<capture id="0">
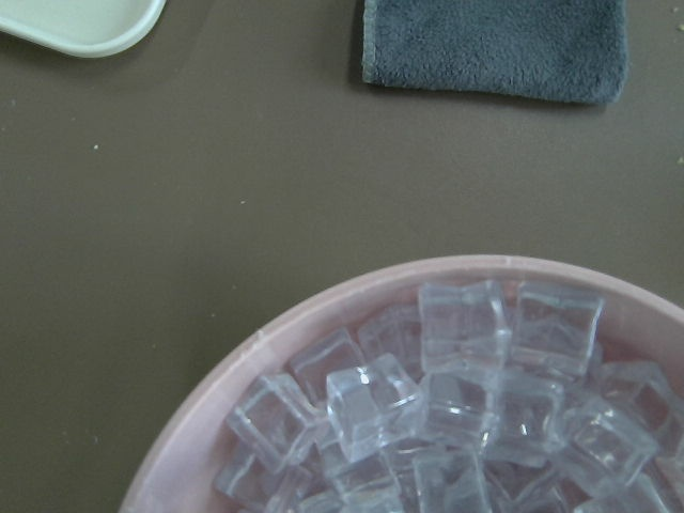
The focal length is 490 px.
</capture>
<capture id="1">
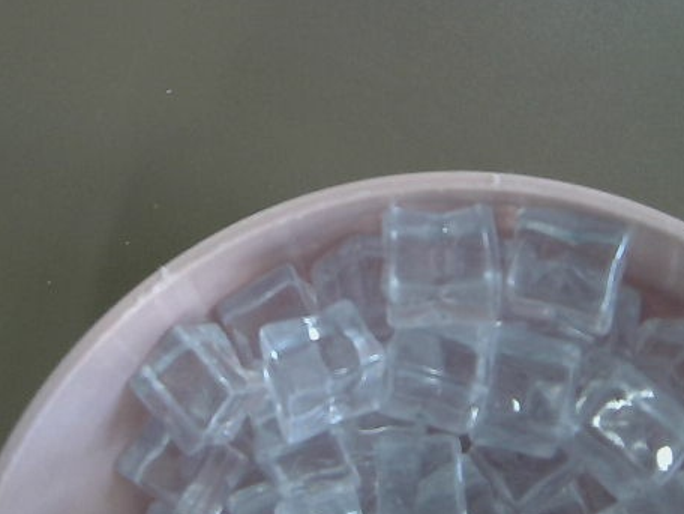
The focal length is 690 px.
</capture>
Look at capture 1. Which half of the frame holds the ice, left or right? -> right
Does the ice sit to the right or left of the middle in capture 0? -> right
